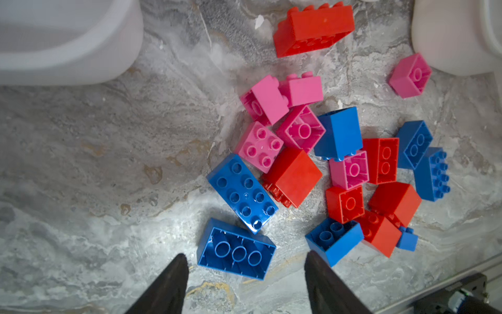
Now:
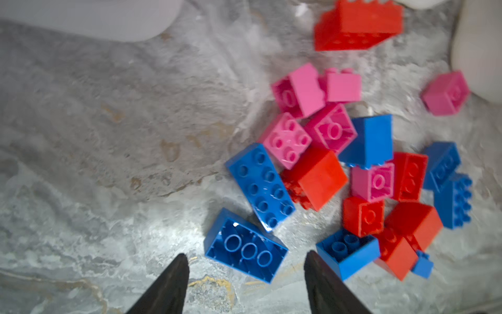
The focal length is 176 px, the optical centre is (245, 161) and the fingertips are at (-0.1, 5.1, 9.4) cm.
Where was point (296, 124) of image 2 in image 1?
[267, 131]
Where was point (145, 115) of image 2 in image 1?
[125, 146]
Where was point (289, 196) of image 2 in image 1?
[271, 197]
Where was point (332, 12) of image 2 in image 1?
[286, 22]
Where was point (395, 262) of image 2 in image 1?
[380, 241]
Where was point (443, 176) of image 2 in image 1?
[417, 154]
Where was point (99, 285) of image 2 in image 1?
[105, 306]
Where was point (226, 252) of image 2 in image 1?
[217, 258]
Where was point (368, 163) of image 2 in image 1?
[339, 155]
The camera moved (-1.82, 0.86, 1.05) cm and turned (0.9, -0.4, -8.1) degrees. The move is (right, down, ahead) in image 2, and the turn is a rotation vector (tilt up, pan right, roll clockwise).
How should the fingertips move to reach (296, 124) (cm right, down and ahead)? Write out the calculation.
In image 1: (267, 131)
Lens distortion: small
Without the rotation = (267, 131) rotated by (-0.9, 0.4, 8.1) degrees = (272, 137)
Disparity in x = 272 - 296 = -24 px
Pixels from centre = 272 - 245 = 27 px
Depth = (focal length * move right - pixels from centre * move ahead) / disparity = (176 * (-1.82) - 27 * 1.05) / (-24) = (-320.32 - 28.35) / (-24) = -348.67 / (-24) = 14.5 cm
Right of the camera = (x - centre x) * depth / focal length = (296 - 245) * 14.5 / 176 = 4.2 cm
Down from the camera = (y - centre y) * depth / focal length = (124 - 161) * 14.5 / 176 = -3.0 cm
Offset = (right, down, depth) - fingertips = (4.2, -3.0, 14.5) - (-0.1, 5.1, 9.4) = (4.3, -8.1, 5.1) cm
Would the fingertips close on that exact spot? no
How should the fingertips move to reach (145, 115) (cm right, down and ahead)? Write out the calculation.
In image 1: (125, 146)
Lens distortion: small, but non-square pixels can throw off triangulation
Depth ≈ 12.7 cm
Right of the camera ≈ -7.2 cm
Down from the camera ≈ -3.1 cm
Offset = (right, down, depth) - fingertips = (-7.2, -3.1, 12.7) - (-0.1, 5.1, 9.4) = (-7.1, -8.2, 3.3) cm
Would the fingertips close on that exact spot? no
